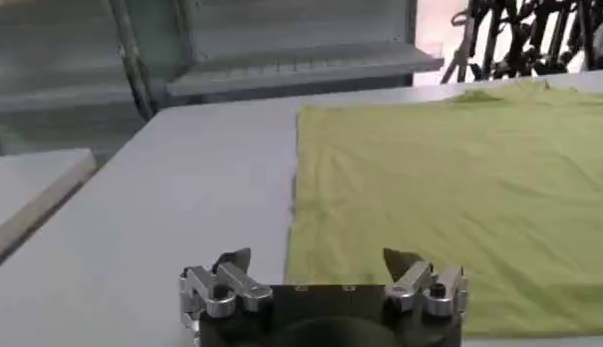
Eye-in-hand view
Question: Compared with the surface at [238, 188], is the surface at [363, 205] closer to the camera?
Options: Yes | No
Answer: Yes

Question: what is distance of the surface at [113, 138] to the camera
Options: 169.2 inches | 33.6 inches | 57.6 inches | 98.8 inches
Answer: 57.6 inches

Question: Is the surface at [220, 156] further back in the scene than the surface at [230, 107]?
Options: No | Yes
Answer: No

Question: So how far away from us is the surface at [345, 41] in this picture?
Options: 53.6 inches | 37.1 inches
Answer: 53.6 inches

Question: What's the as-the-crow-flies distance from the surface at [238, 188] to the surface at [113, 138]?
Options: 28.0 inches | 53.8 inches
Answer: 53.8 inches

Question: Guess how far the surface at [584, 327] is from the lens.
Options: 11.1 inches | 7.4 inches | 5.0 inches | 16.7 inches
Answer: 7.4 inches

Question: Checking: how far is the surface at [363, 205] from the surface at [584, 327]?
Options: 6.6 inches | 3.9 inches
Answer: 6.6 inches

